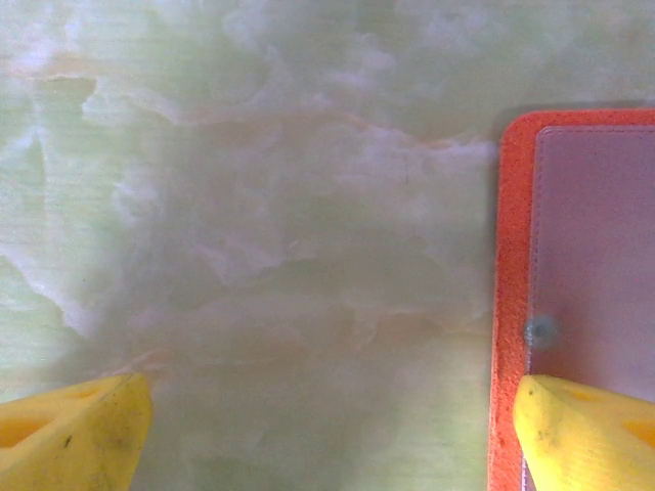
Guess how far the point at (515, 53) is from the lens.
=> 9.8 cm.
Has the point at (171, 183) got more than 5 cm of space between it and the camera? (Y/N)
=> Y.
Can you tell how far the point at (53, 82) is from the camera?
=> 10.0 cm.
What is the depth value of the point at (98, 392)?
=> 8.0 cm.
